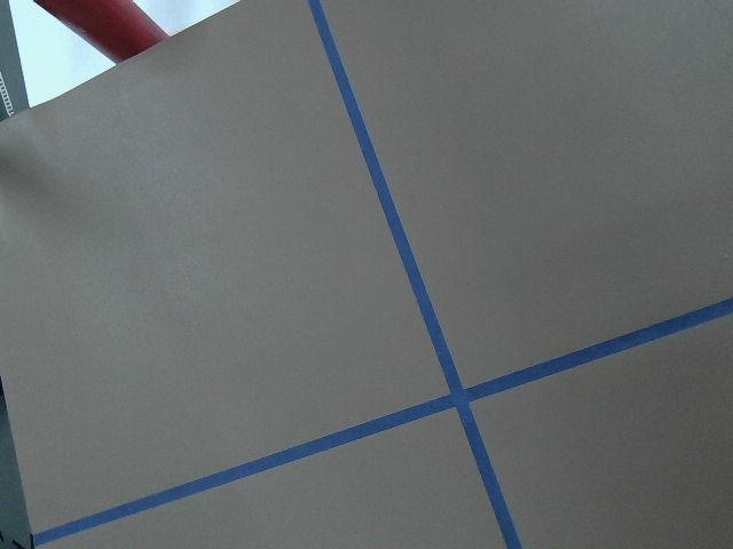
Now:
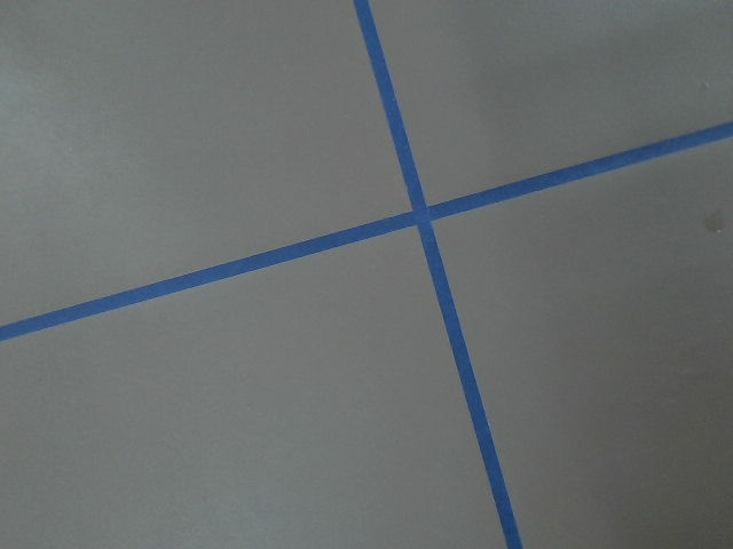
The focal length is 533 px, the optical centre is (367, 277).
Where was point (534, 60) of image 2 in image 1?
[548, 250]
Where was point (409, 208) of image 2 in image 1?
[447, 392]
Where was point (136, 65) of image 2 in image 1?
[217, 284]
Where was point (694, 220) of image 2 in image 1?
[730, 389]
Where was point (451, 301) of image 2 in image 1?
[495, 478]
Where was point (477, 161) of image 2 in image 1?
[505, 345]
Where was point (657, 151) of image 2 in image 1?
[681, 324]
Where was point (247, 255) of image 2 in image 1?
[310, 440]
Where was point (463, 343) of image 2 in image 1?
[510, 520]
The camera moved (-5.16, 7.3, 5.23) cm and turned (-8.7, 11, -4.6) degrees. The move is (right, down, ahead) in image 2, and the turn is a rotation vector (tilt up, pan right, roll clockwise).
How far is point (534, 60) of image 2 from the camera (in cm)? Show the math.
Same point in image 1: (548, 250)
Lens distortion: small
With the camera's turn undone = (548, 250) rotated by (8.7, -11, 4.6) degrees = (446, 181)
Shift in y = 181 - 60 = 121 px
Pixels from centre = 181 - 277 = -96 px
Depth = (focal length · move down - pixels from centre · move ahead) / shift = (533 · 7.3 - (-96) · 5.23) / 121 = (3890.9 - (-502.08)) / 121 = 4392.98 / 121 = 36.3 cm
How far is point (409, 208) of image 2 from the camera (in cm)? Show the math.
Same point in image 1: (447, 392)
Lens distortion: small
With the camera's turn undone = (447, 392) rotated by (8.7, -11, 4.6) degrees = (337, 310)
Shift in y = 310 - 208 = 102 px
Pixels from centre = 310 - 277 = 33 px
Depth = (focal length · move down - pixels from centre · move ahead) / shift = (533 · 7.3 - 33 · 5.23) / 102 = (3890.9 - 172.59) / 102 = 3718.31 / 102 = 36.5 cm
